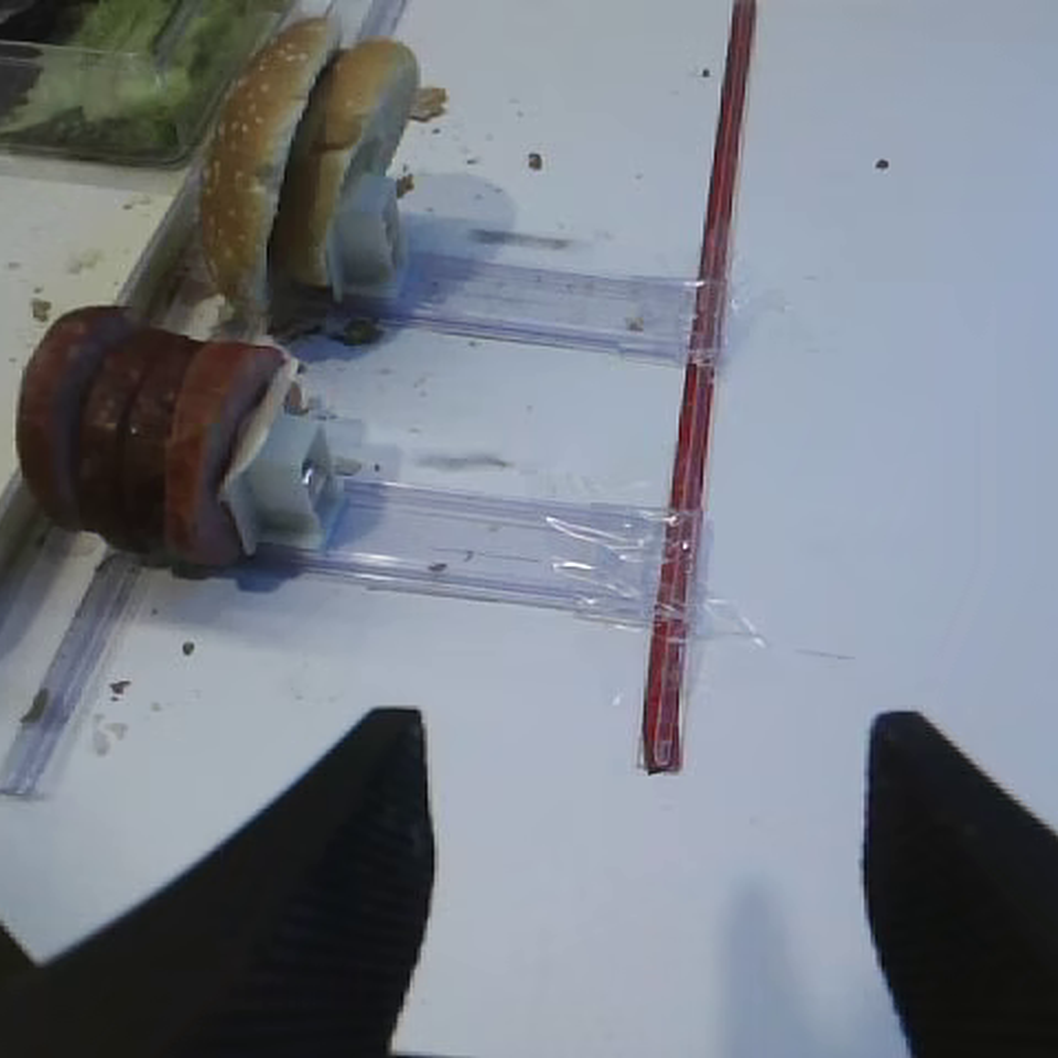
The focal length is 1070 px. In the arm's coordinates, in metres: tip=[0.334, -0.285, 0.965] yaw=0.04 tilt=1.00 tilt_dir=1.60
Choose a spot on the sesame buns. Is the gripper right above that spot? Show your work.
Sesame buns: pixel (303, 166)
Going straight down, the gripper lands at: (622, 1047)
Offset right in the picture ~ -0.101 m
Offset up in the picture ~ 0.226 m
Picture right, in the arm's axes = (cos(yaw), sin(yaw)) = (cos(0.04), sin(0.04)) = (0.999, 0.040)
Picture up, in the arm's axes = (-sin(yaw), cos(yaw)) = (-0.040, 0.999)
Move = offset right * picture right + offset up * picture up = -0.101 * (0.999, 0.040) + 0.226 * (-0.040, 0.999) = (-0.110, 0.222) m
Target = tip + move = (0.334, -0.285) + (-0.110, 0.222) = (0.224, -0.063) m
Distance to move = sqrt((-0.110)**2 + 0.222**2) = 0.248 m
Lined up (within 0.02 m)? 0.248 >= 0.02, so no
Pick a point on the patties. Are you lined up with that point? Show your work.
Patties: pixel (148, 441)
Going straight down, the gripper lands at: (622, 1047)
Offset right in the picture ~ -0.127 m
Offset up in the picture ~ 0.133 m
Picture right, in the arm's axes = (cos(yaw), sin(yaw)) = (cos(0.04), sin(0.04)) = (0.999, 0.040)
Picture up, in the arm's axes = (-sin(yaw), cos(yaw)) = (-0.040, 0.999)
Move = offset right * picture right + offset up * picture up = -0.127 * (0.999, 0.040) + 0.133 * (-0.040, 0.999) = (-0.132, 0.128) m
Target = tip + move = (0.334, -0.285) + (-0.132, 0.128) = (0.202, -0.157) m
Distance to move = sqrt((-0.132)**2 + 0.128**2) = 0.184 m
Lined up (within 0.02 m)? 0.184 >= 0.02, so no
